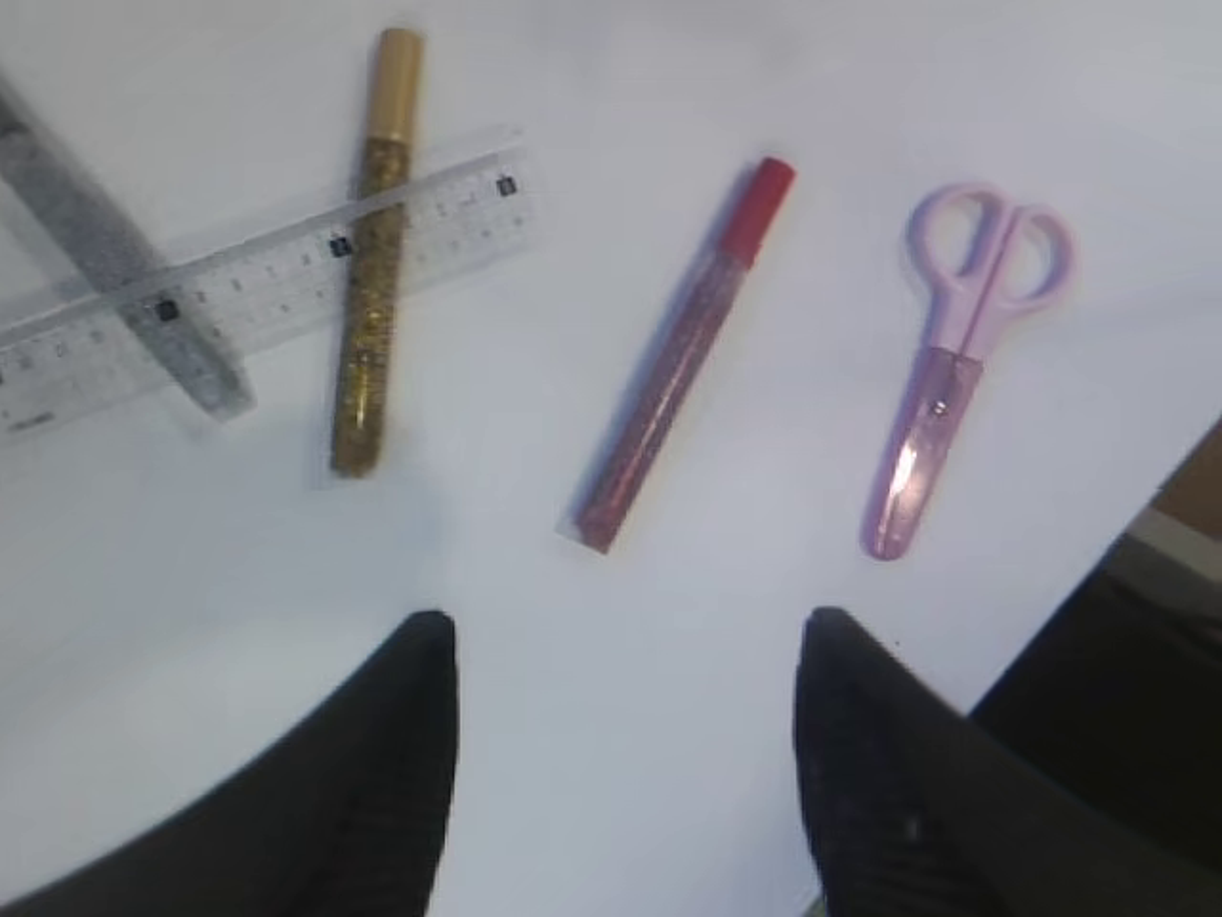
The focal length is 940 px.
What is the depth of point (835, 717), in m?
0.102
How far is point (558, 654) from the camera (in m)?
0.292
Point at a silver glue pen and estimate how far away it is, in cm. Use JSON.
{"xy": [113, 258], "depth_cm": 26.8}
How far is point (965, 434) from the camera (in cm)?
30.3
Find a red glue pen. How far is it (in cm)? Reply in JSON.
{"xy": [676, 356], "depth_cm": 28.3}
